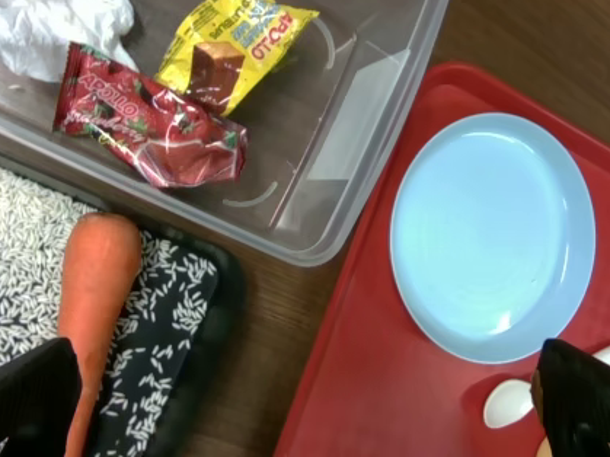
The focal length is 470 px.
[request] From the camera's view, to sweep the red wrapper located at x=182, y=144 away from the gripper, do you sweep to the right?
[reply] No.
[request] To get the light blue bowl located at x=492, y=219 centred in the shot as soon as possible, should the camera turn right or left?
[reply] Right.
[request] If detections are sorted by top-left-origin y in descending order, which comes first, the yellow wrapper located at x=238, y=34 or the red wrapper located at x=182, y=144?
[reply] The red wrapper.
